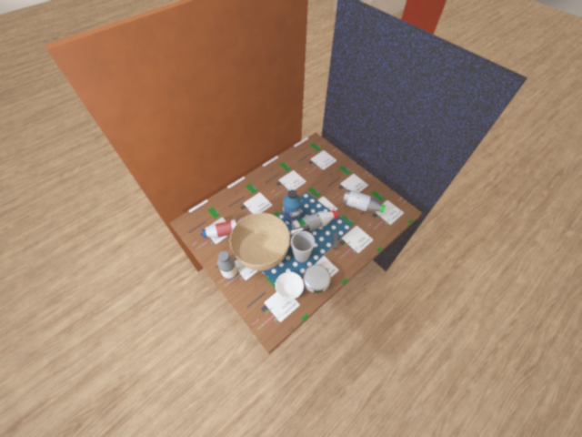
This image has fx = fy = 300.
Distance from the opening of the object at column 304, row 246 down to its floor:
98 millimeters
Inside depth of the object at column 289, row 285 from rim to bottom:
24 millimeters
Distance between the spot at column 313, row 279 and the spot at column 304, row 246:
123 millimeters
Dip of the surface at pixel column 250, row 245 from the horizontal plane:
0 deg
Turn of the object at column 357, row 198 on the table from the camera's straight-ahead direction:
68 deg
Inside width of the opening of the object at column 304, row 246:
67 millimeters
